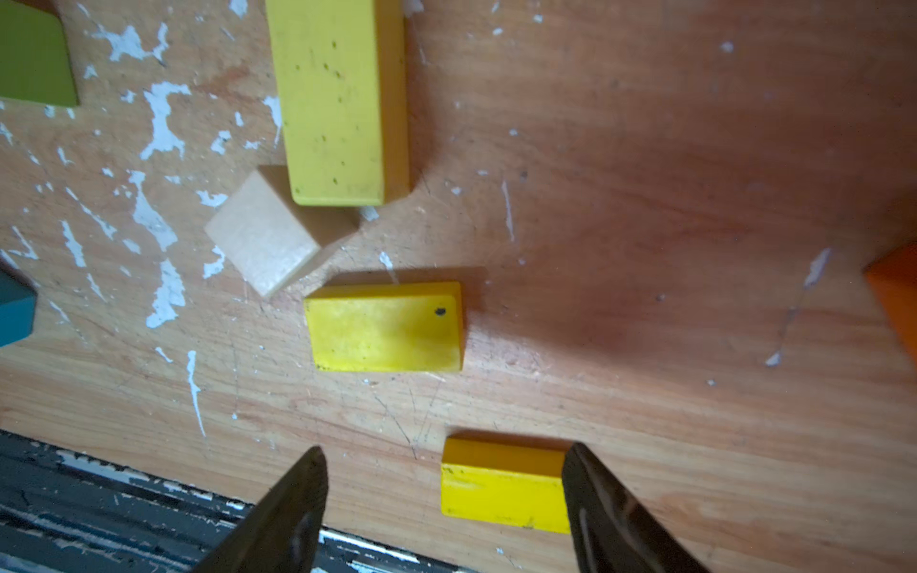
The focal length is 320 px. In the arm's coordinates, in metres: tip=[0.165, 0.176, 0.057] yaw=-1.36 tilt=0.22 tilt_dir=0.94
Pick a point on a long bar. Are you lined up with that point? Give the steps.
Long bar: at (342, 100)
Spot straight below the gripper: (468, 372)
Gap right in the image ≈ -0.033 m
Gap up in the image ≈ 0.094 m
Image right, in the arm's axes = (cos(yaw), sin(yaw)) = (cos(-1.36), sin(-1.36)) = (0.209, -0.978)
Image up, in the arm's axes = (-sin(yaw), cos(yaw)) = (0.978, 0.209)
Move = gap right × image right + gap up × image up = -0.033 × (0.209, -0.978) + 0.094 × (0.978, 0.209) = (0.085, 0.052) m
New position = tip + move = (0.165, 0.176) + (0.085, 0.052) = (0.250, 0.228) m
Distance to move = √(0.085² + 0.052²) = 0.100 m
Lined up (within 0.02 m)? 0.100 ≥ 0.02, so no
